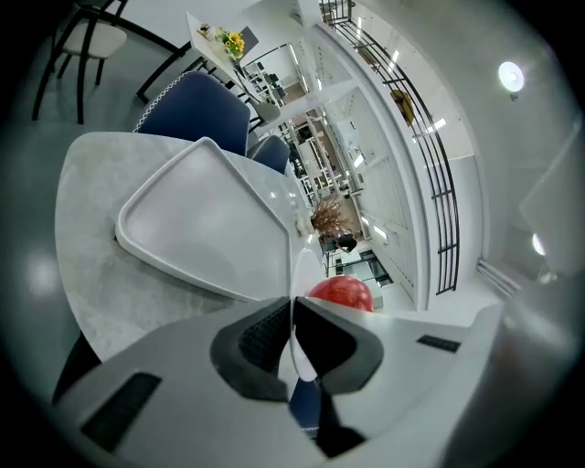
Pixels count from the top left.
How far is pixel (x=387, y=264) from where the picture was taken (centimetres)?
Estimated at 444.4 cm.
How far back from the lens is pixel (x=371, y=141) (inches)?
Maybe 121.9 in.
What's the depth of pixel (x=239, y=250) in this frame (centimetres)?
Maybe 27.3 cm.
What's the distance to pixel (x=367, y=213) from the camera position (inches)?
Roughly 195.7 in.
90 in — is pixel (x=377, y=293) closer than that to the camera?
no
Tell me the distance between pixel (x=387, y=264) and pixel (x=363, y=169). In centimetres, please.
Estimated: 352.6 cm.
